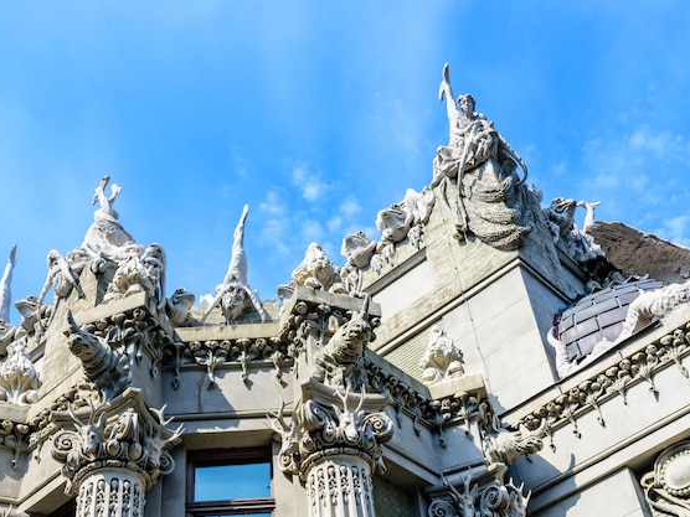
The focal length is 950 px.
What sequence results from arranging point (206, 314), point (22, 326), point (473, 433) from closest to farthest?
1. point (473, 433)
2. point (206, 314)
3. point (22, 326)

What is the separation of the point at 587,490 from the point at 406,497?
3.43m

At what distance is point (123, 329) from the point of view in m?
15.4

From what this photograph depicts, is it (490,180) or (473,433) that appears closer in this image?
(473,433)

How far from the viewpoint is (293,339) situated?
52.1 feet

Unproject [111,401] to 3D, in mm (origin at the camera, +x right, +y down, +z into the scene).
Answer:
(-3462, 2112, 14046)

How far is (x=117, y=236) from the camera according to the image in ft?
76.4

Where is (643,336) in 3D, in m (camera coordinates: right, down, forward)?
(5.49, 1.44, 17.57)

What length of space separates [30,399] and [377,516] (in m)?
6.72

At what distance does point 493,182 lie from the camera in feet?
84.6

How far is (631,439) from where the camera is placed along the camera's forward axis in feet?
55.1

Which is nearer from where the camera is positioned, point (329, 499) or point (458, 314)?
point (329, 499)

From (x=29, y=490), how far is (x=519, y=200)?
15.5 metres

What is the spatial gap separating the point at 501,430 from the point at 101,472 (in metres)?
7.58

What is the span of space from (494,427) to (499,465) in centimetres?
136

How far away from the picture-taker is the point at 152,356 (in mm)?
15534

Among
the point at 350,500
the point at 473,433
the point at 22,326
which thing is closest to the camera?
the point at 350,500

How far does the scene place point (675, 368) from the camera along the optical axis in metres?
17.0

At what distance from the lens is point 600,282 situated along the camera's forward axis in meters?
28.5

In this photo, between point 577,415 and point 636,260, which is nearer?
point 577,415

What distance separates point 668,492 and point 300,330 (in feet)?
22.2

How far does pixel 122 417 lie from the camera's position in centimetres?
1369

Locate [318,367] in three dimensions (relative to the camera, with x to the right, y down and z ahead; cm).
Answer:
(-42, 174, 1512)
